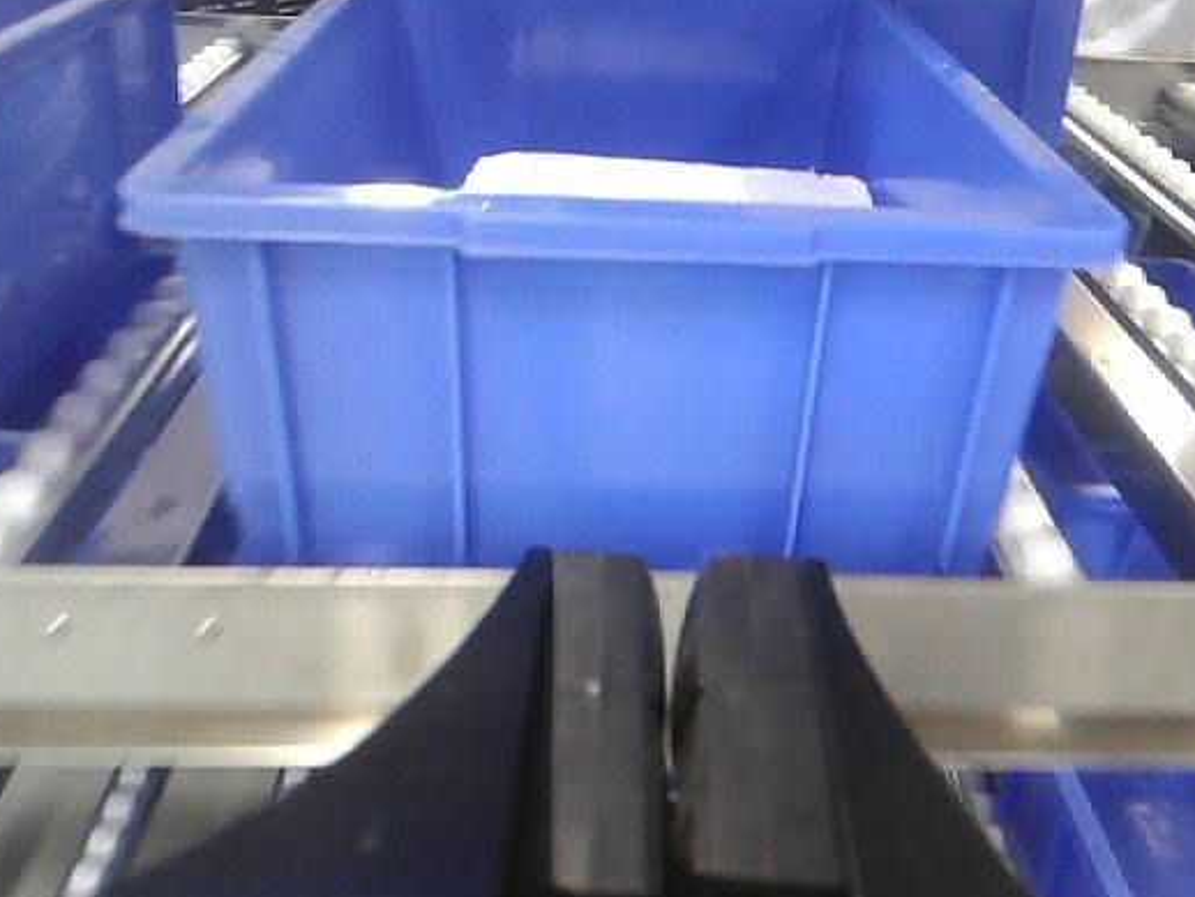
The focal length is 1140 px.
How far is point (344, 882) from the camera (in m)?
0.067
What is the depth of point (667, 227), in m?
0.395
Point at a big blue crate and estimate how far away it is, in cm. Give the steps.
Location: (460, 377)
Opposite edges: (180, 257), (1063, 272)
Apparent size = √((1063 − 180)² + (272 − 257)²) = 883 px
True size ≈ 32.1 cm
Distance = focal length × true size / apparent size = 1140 × 32.1 / 883 = 41.4 cm
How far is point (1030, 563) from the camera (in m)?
0.523
